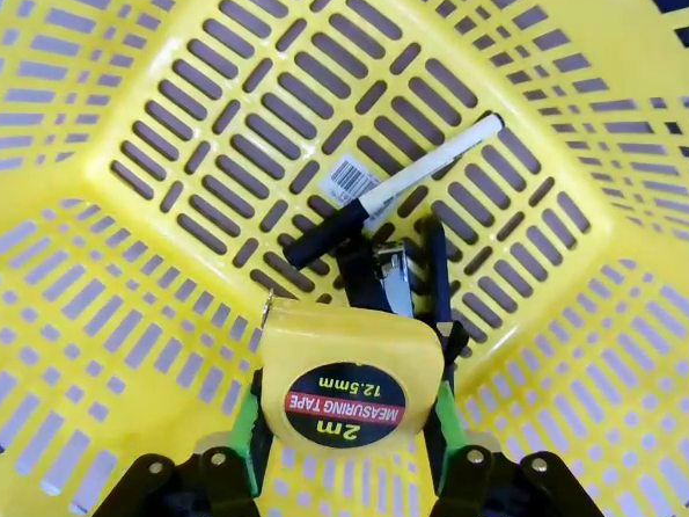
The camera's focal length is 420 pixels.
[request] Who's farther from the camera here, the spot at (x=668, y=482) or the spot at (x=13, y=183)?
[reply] The spot at (x=13, y=183).
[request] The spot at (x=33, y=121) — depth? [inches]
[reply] 5.7 inches.
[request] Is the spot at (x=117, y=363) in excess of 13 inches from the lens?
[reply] No.
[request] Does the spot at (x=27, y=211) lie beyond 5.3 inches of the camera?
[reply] Yes.
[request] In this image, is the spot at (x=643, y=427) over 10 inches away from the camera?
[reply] No.
